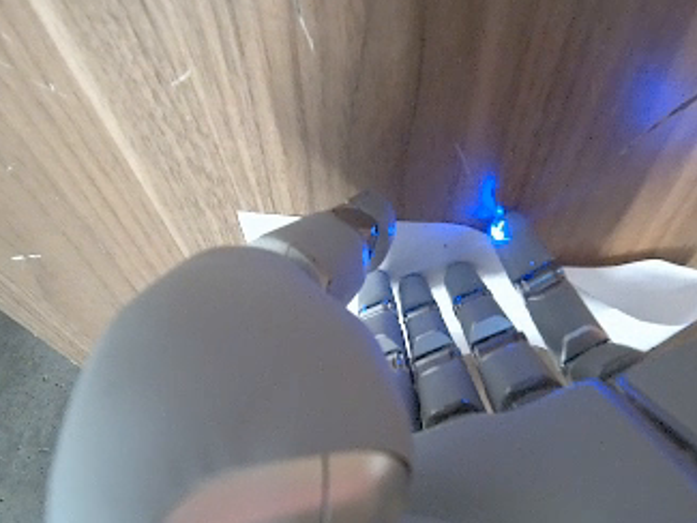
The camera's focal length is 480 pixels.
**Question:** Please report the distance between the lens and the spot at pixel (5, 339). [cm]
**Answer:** 85.2 cm

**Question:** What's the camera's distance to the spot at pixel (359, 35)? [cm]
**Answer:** 10.8 cm

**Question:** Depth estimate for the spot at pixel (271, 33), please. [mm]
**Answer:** 109 mm

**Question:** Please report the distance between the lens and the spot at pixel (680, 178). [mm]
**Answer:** 132 mm

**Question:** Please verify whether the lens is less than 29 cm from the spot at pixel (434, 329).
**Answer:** yes

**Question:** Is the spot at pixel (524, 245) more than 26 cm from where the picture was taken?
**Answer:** no

